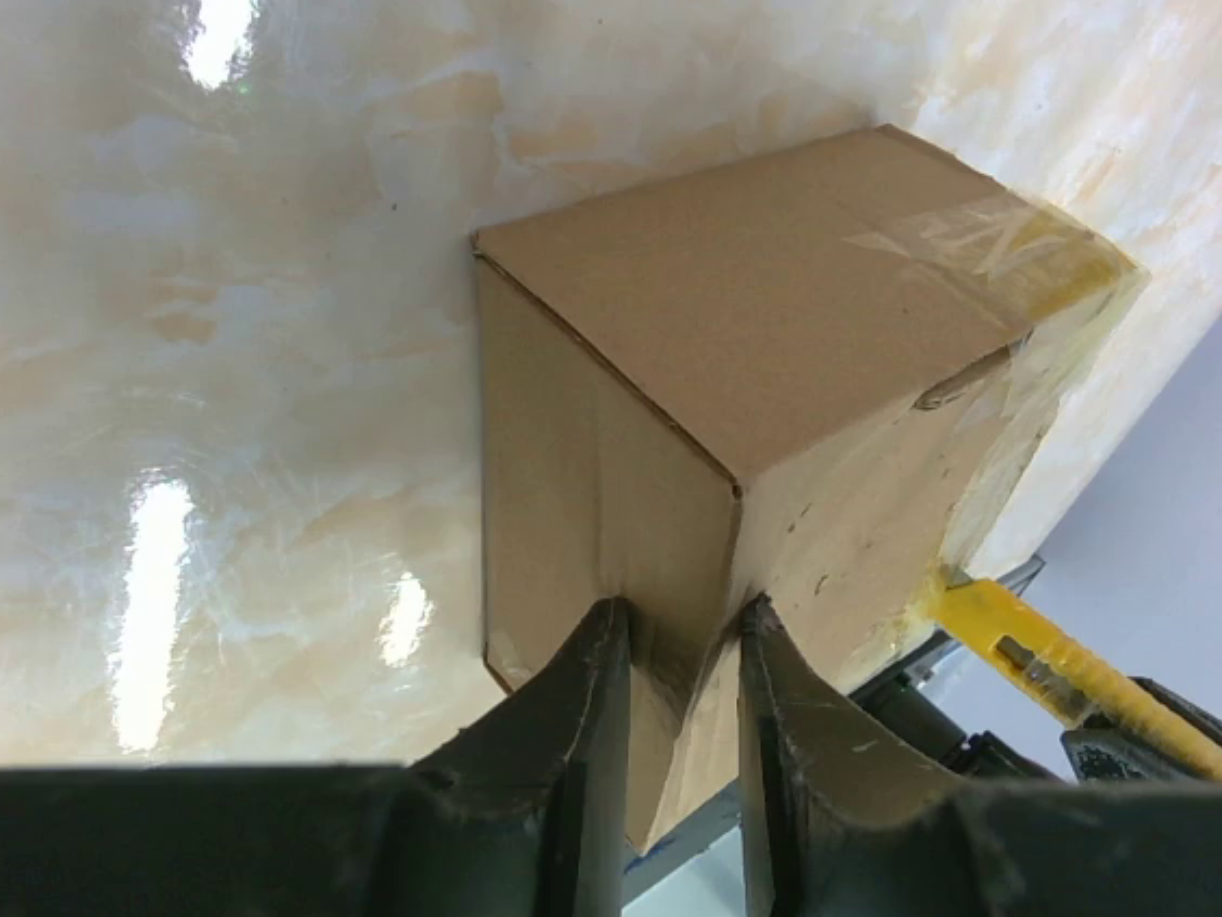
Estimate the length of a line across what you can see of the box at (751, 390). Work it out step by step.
Physical size ≈ 13.4 cm
Edge pixels: (486, 608), (1001, 186)
Apparent size = sqrt((1001 - 486)^2 + (608 - 186)^2) = 666 px
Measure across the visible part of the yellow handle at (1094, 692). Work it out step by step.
Physical size ≈ 1.7 cm
Edge pixels: (1071, 725), (1113, 667)
Apparent size = sqrt((1113 - 1071)^2 + (725 - 667)^2) = 72 px
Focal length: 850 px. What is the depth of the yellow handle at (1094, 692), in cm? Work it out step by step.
Distance = focal length * physical size / apparent size = 850 * 1.7 / 72 = 20.1 cm
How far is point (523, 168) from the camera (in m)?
0.123
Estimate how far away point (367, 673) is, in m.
0.177
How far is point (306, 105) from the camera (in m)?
0.097
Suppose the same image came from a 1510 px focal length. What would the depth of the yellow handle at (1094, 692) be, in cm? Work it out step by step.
Distance = focal length * physical size / apparent size = 1510 * 1.7 / 72 = 35.7 cm
